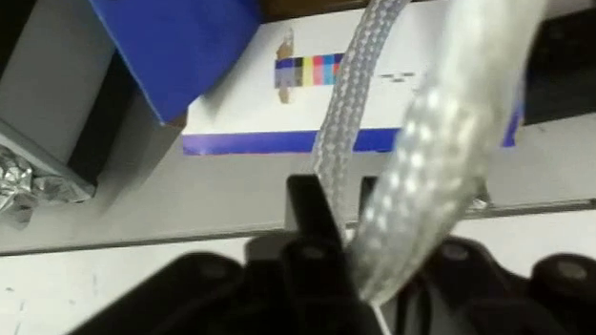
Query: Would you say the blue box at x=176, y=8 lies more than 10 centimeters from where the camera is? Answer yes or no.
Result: yes
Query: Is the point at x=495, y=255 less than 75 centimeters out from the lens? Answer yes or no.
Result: yes
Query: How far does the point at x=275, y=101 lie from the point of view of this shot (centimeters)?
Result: Close to 35.0 centimeters.
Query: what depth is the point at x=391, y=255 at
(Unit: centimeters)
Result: About 14.1 centimeters from the camera.
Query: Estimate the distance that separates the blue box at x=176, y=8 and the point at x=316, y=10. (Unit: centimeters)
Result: About 8.8 centimeters, straight-line.
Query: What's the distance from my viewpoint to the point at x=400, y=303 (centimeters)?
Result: Approximately 14.5 centimeters.
